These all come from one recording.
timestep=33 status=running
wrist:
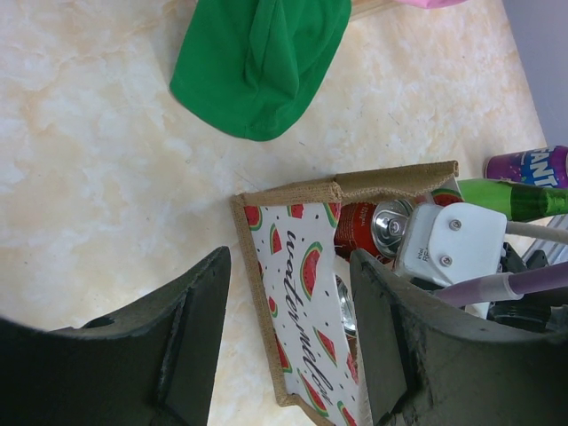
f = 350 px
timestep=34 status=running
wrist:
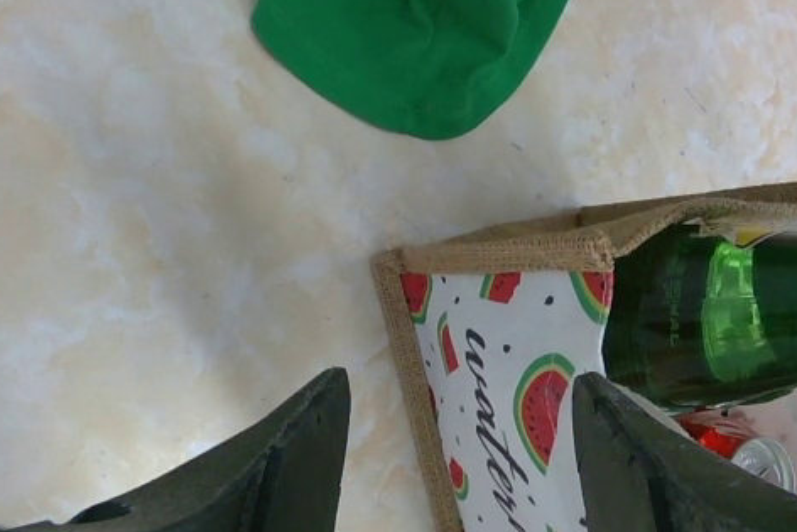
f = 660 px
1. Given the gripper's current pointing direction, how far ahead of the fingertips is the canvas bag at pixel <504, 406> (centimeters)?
Roughly 4.7 centimetres ahead of the tips.
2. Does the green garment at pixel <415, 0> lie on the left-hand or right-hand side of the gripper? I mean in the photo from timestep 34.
Easy: left.
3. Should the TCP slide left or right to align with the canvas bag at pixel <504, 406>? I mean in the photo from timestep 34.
Easy: right.
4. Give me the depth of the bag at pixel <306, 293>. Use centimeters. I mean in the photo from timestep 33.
Looks like 24.7 centimetres.
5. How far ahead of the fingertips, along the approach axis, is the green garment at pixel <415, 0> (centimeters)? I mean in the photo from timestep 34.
Something like 21.4 centimetres.
